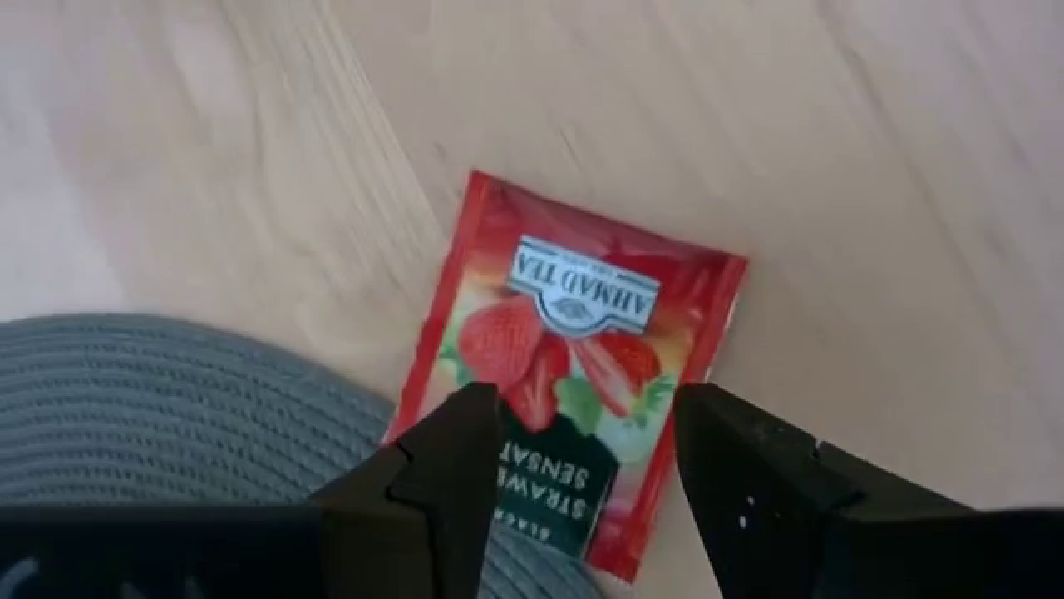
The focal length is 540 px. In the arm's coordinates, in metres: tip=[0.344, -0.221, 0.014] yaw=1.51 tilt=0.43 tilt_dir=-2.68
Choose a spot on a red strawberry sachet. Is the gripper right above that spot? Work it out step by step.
Red strawberry sachet: pixel (582, 306)
Where the gripper would land: (592, 390)
Gap right in the picture ≈ -0.002 m
Gap up in the picture ≈ 0.018 m
Picture right, in the arm's axes = (cos(yaw), sin(yaw)) = (cos(1.51), sin(1.51)) = (0.061, 0.998)
Picture up, in the arm's axes = (-sin(yaw), cos(yaw)) = (-0.998, 0.061)
Move = gap right × picture right + gap up × picture up = -0.002 × (0.061, 0.998) + 0.018 × (-0.998, 0.061) = (-0.018, -0.001) m
Target = tip + move = (0.344, -0.221) + (-0.018, -0.001) = (0.326, -0.222) m
Length of the move = √((-0.018)² + (-0.001)²) = 0.018 m
Lined up (within 0.02 m)? 0.018 < 0.02, so yes
